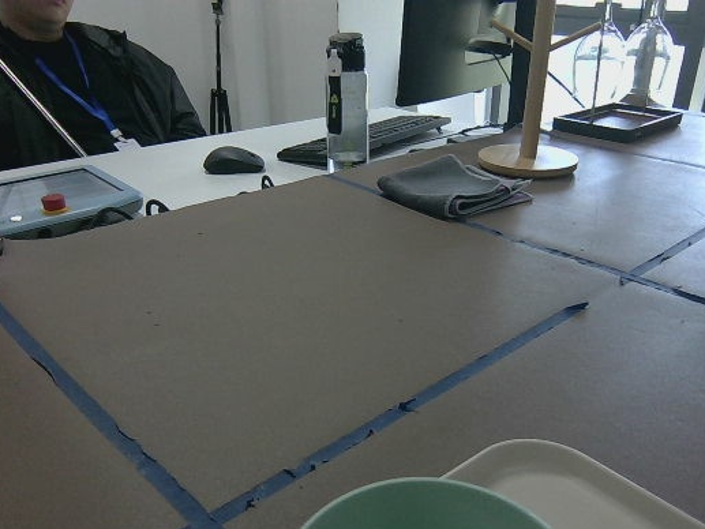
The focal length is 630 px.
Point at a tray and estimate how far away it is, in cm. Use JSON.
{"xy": [618, 122], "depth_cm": 102.1}
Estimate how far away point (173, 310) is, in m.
0.462
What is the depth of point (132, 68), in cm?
148.0
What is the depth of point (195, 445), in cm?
32.9
